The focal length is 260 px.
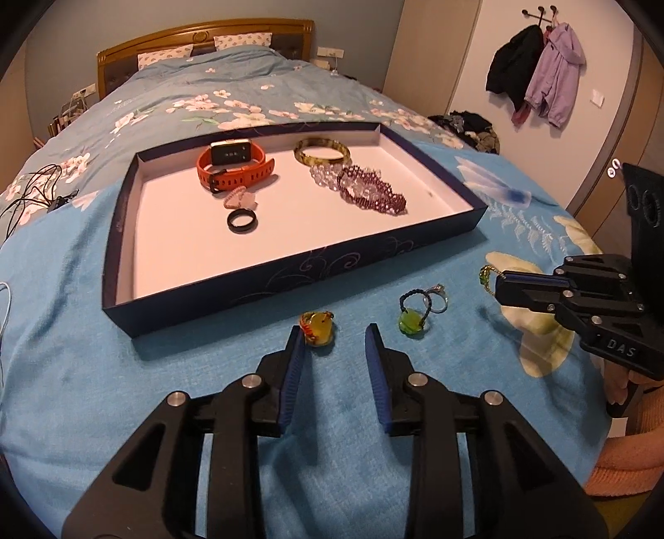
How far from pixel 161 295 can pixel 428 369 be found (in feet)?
0.48

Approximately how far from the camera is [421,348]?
13.9 centimetres

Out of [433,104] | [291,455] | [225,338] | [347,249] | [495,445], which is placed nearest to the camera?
[495,445]

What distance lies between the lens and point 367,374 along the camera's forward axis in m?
0.12

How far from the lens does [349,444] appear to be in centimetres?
9.9

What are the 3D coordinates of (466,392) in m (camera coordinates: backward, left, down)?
(-0.123, -0.077, 0.073)

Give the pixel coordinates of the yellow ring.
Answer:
(318,328)

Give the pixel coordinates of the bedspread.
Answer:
[104,394]

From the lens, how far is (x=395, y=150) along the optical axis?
29.1 centimetres

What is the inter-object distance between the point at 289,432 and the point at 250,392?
4.6cm

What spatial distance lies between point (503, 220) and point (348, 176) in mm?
196

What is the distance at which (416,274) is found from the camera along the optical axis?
0.18 meters

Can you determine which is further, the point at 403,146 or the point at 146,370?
the point at 403,146

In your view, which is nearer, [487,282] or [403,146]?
[487,282]

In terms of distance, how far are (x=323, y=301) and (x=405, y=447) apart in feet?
0.31

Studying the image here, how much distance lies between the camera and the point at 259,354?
122mm

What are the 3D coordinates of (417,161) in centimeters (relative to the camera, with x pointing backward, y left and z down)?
(-26.7, -9.5, -12.3)

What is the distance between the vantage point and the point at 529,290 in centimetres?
12.4

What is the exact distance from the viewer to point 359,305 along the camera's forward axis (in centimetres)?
15.2
